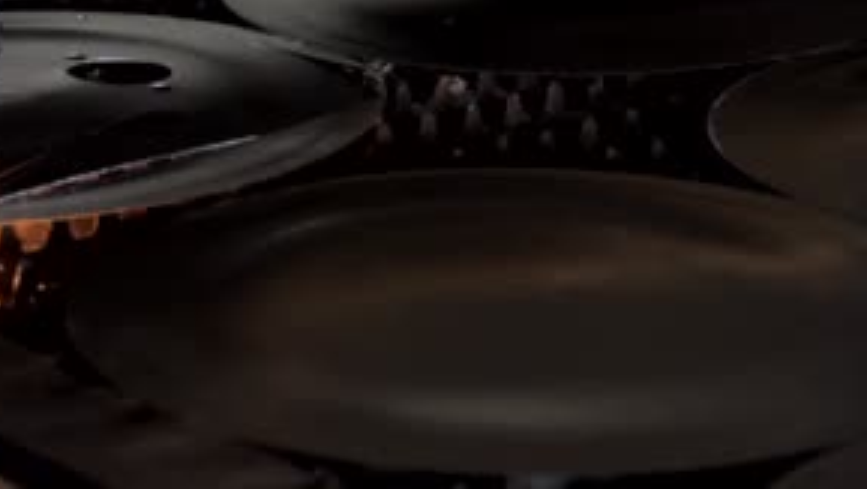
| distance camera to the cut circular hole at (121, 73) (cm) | 260 |
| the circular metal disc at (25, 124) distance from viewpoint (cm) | 250 |
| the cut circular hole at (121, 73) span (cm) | 6 |
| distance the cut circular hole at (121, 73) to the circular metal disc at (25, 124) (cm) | 12 |
